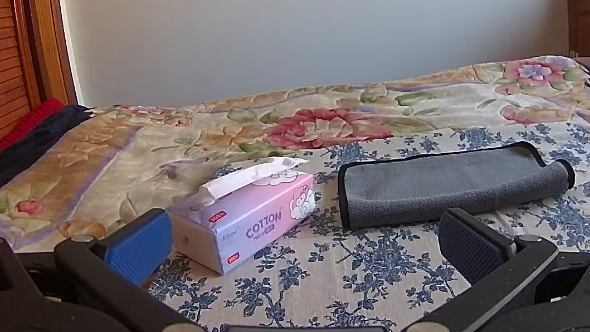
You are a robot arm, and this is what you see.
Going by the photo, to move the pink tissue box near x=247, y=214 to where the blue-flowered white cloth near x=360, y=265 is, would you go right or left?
Right.

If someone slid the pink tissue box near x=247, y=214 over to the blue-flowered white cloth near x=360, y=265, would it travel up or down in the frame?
Down.

